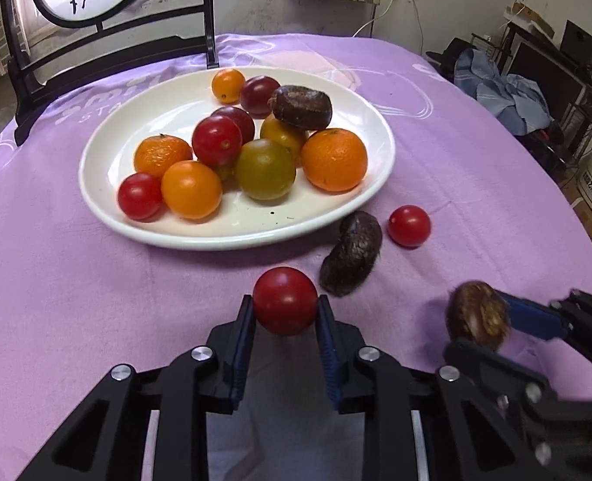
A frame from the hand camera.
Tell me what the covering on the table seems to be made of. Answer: Fabric or a similar soft sheet
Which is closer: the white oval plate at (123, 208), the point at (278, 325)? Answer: point at (278, 325)
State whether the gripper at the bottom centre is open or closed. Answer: It is closed around a round red object.
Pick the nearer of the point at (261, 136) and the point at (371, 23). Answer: point at (261, 136)
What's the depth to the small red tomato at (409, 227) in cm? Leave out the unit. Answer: 16.1
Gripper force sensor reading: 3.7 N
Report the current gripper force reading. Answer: The gripper force reading is 3.7 N.
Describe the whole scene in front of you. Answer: A table covered with a purple cloth holds a white oval plate of small red, orange, green and dark fruits. A black gripper holds a round red fruit near the plate, and a dark wrinkled fruit and another small red one lie on the cloth. Part of another dark mechanical arm or gripper is at the right with a dark brown item, and there is some clutter in the background.
